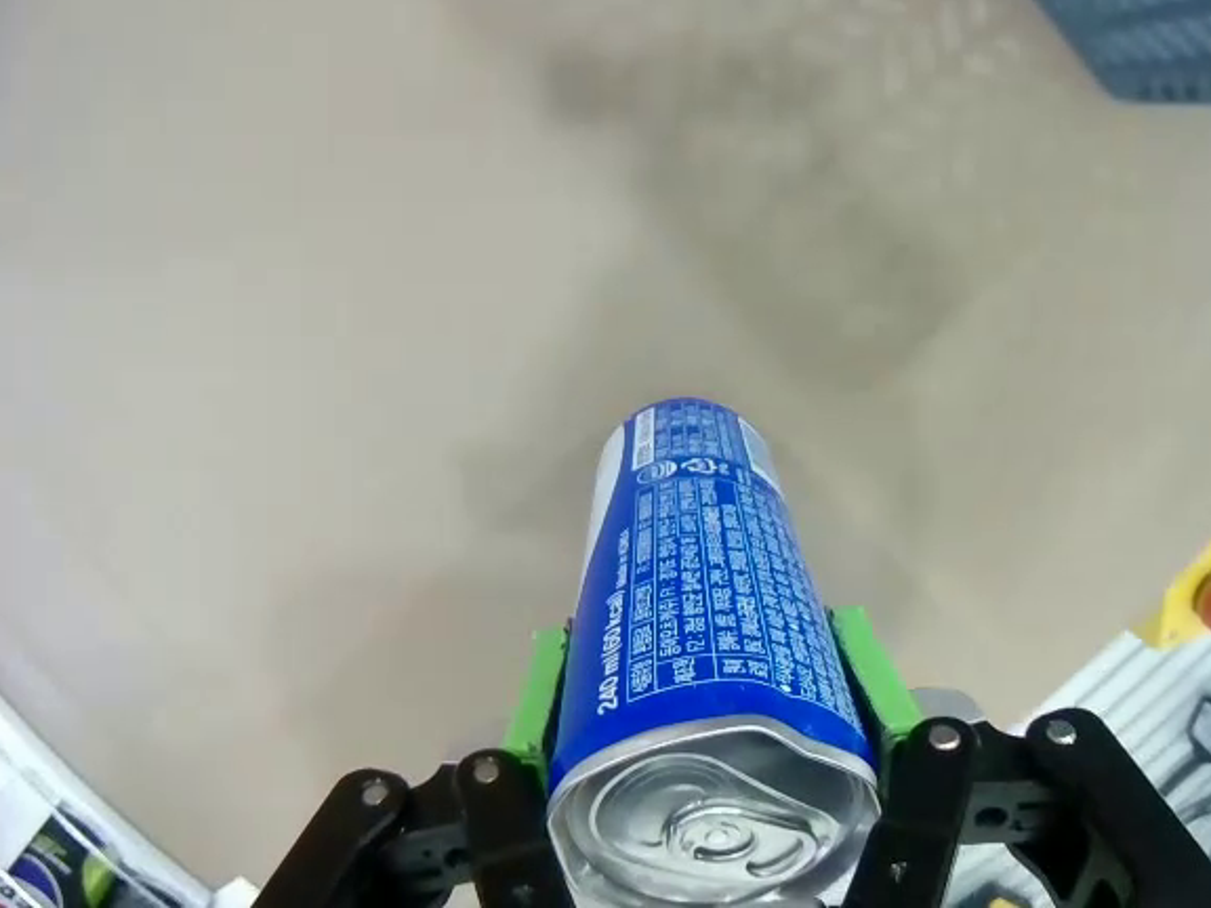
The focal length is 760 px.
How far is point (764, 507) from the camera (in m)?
0.159
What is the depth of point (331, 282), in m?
0.215
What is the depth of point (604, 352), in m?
0.228
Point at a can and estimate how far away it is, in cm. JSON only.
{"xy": [715, 761], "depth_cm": 9.4}
